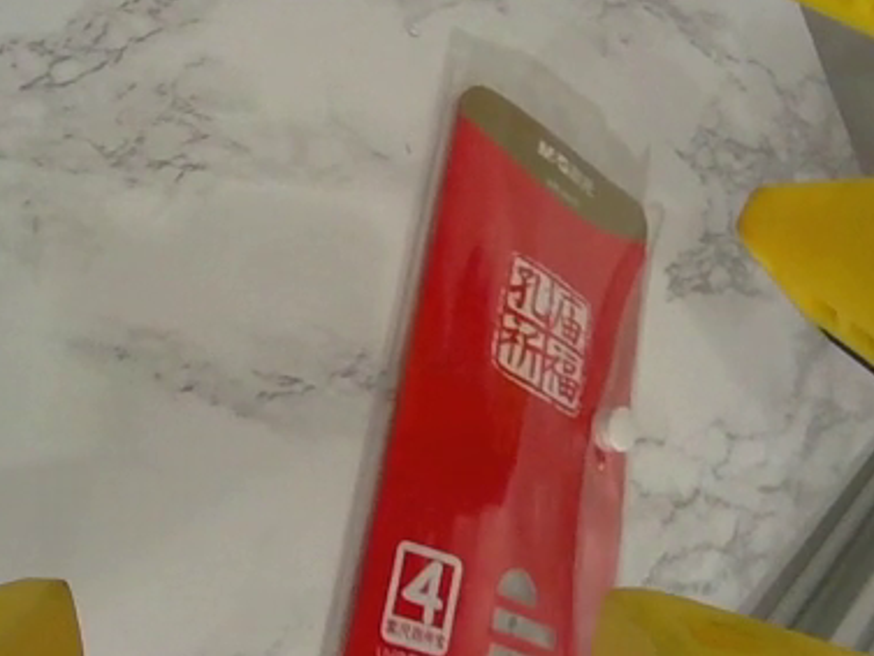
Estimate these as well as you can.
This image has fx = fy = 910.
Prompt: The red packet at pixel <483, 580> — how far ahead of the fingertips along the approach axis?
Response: That'd be 9.2 centimetres.

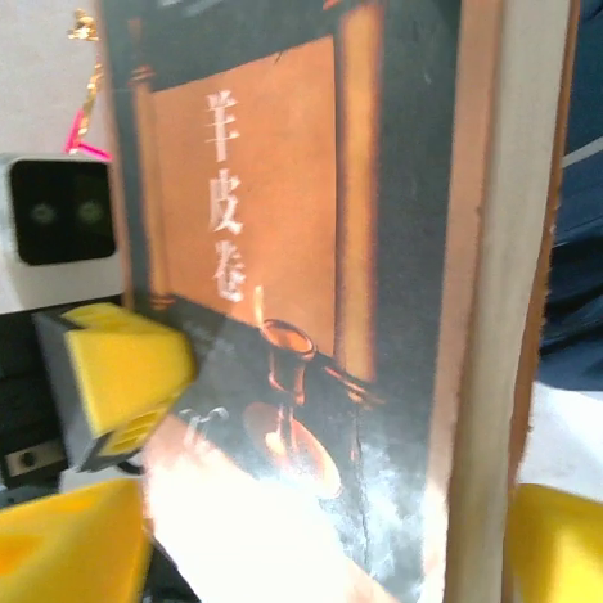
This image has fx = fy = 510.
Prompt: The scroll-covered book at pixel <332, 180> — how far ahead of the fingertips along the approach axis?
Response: That'd be 2.4 centimetres.

